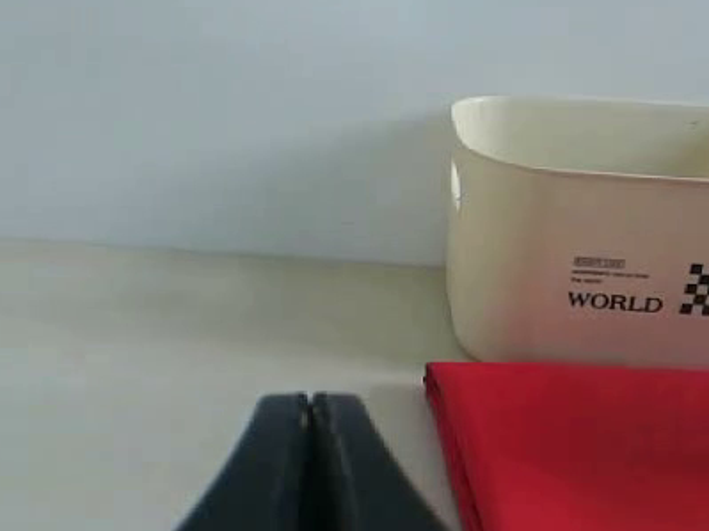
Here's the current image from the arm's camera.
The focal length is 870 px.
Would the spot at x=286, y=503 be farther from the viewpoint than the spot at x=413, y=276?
no
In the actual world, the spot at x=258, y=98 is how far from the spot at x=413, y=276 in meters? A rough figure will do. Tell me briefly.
Around 0.19 meters, point to point.
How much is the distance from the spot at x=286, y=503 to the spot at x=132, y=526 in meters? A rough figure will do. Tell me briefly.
They're about 0.36 meters apart.
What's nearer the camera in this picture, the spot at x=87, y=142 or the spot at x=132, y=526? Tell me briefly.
Closer: the spot at x=132, y=526
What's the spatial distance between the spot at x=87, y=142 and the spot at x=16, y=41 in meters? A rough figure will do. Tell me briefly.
Just about 0.09 meters.
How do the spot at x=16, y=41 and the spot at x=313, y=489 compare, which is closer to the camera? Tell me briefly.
Should be the spot at x=313, y=489.
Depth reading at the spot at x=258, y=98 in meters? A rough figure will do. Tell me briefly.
0.66 meters or so.
